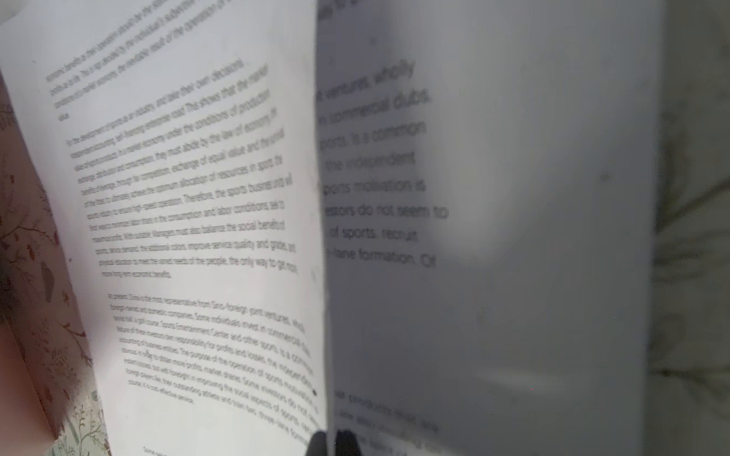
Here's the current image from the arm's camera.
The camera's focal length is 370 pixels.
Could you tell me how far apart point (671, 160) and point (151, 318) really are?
I get 6.9 inches.
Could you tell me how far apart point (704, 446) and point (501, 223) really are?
I get 2.0 inches.
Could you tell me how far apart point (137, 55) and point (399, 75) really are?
I get 3.7 inches.
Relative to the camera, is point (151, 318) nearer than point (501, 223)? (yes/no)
no
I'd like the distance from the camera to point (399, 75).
3.1 inches from the camera.
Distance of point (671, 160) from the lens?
Estimated at 2.6 inches.
